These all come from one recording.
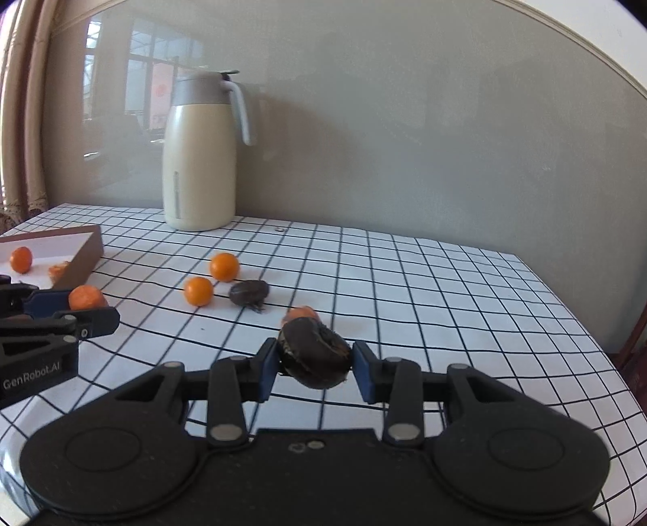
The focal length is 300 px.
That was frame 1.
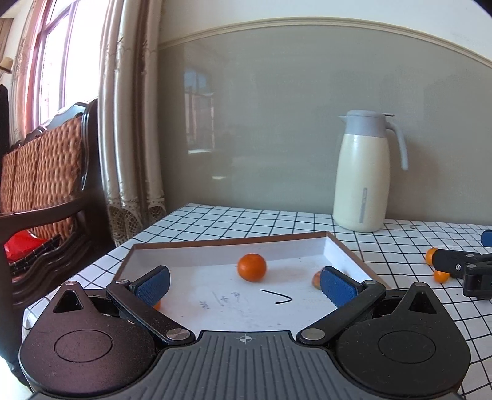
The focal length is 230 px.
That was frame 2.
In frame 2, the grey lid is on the right.
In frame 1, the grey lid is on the left.
